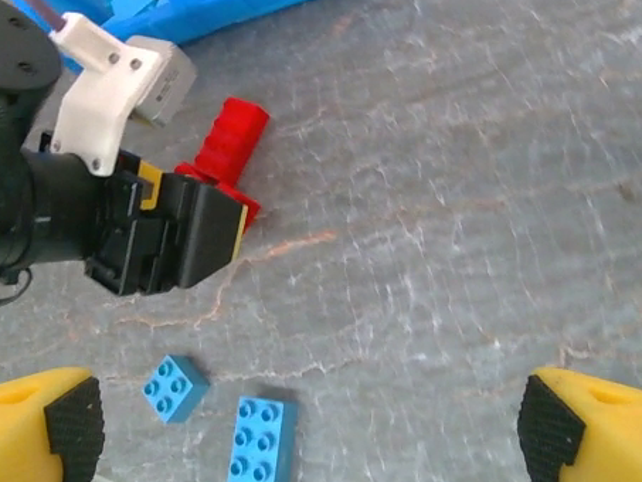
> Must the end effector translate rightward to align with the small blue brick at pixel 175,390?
no
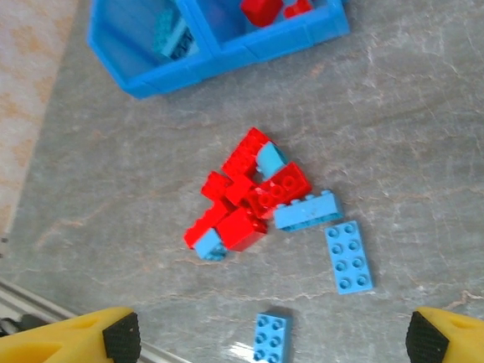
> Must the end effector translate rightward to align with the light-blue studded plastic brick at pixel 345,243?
yes
